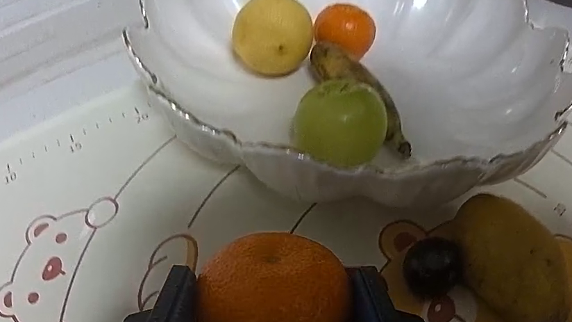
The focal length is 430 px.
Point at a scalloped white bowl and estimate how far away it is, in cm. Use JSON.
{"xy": [486, 85], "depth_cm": 27.9}
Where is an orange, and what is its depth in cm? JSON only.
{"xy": [275, 304], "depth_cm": 10.3}
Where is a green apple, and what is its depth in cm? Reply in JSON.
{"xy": [339, 123], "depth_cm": 20.3}
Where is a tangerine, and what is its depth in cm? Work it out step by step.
Position in the image: (346, 31)
Edges: (318, 15), (373, 41)
Span in pixels = √((373 - 318)² + (41 - 15)²) = 61 px
True span ≈ 4.4 cm
Depth = focal length · true span / span in pixels = 430 · 4.4 / 61 = 31.0 cm
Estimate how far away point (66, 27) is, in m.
0.33
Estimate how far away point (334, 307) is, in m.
0.10
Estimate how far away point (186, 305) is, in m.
0.10
